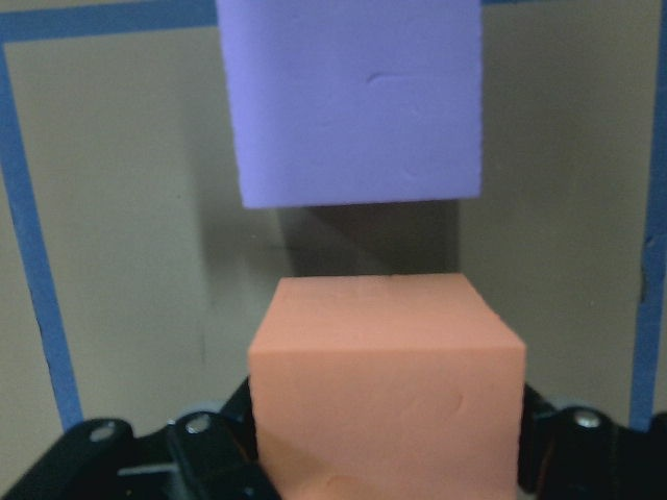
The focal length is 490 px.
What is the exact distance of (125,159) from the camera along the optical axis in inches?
7.01

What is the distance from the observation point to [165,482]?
9.2cm

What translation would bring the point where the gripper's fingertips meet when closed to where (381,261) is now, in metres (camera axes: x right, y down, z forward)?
(0.004, -0.033, 0.030)

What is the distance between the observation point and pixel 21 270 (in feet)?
0.61

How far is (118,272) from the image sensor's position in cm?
18.8

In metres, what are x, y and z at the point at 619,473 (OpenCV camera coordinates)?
(0.051, 0.042, 0.090)

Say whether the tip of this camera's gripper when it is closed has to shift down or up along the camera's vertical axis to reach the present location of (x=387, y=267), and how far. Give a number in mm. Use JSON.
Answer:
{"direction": "up", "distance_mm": 31}

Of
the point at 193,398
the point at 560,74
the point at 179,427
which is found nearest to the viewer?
the point at 179,427

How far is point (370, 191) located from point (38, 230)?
13.7cm

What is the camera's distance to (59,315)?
0.19 m

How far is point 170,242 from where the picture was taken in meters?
0.19

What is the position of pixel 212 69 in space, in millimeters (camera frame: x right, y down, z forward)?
(-46, -63, 171)

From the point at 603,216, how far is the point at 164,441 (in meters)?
0.17

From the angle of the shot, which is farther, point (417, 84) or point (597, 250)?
point (597, 250)

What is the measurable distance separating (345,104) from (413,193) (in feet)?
0.09

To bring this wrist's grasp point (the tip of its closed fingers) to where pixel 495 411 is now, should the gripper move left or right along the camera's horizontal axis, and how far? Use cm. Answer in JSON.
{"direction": "right", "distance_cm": 2.3}

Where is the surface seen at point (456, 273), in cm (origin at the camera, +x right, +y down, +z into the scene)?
(4.1, 0.9, 17.5)

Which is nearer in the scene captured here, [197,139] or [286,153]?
[286,153]

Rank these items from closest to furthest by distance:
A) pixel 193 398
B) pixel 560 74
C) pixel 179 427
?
1. pixel 179 427
2. pixel 560 74
3. pixel 193 398

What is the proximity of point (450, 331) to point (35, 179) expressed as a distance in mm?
158

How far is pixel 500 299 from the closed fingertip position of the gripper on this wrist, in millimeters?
65

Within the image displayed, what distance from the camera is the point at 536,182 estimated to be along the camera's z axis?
0.18 metres

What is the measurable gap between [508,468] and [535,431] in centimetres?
3.0

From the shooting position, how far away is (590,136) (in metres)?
0.18

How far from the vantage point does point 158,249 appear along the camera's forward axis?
7.34 inches

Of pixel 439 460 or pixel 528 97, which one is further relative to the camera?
pixel 528 97
